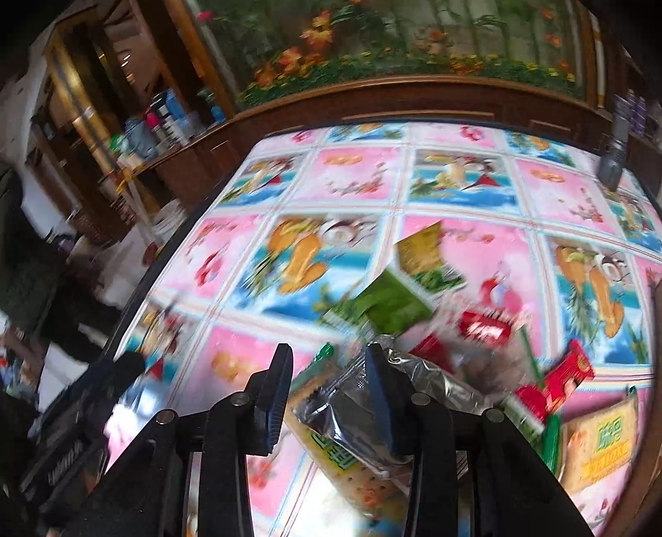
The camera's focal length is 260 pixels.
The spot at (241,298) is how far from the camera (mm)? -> ~232 mm
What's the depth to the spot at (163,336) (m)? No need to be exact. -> ~0.24 m
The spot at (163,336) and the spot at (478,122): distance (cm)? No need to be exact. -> ~55 cm
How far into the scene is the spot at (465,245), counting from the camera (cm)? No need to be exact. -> ~19 cm
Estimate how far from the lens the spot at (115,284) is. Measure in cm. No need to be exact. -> ~190 cm
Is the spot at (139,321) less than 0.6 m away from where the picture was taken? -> yes
